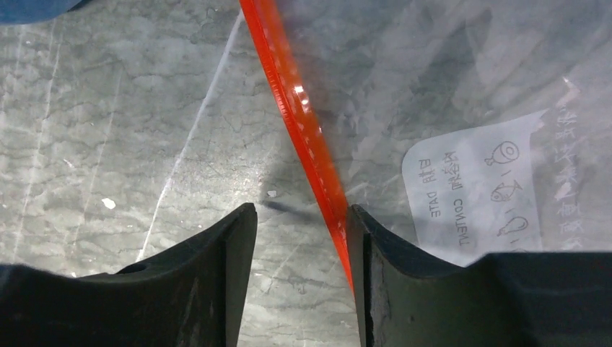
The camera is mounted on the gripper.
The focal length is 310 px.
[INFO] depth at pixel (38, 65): 15.4 centimeters.
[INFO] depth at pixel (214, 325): 8.8 centimeters.
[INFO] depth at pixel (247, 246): 13.2 centimeters.
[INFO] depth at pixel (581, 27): 11.2 centimeters.
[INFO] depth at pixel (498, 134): 12.9 centimeters.
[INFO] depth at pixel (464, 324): 4.0 centimeters.
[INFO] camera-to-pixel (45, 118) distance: 16.4 centimeters.
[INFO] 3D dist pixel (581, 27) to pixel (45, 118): 24.5 centimeters.
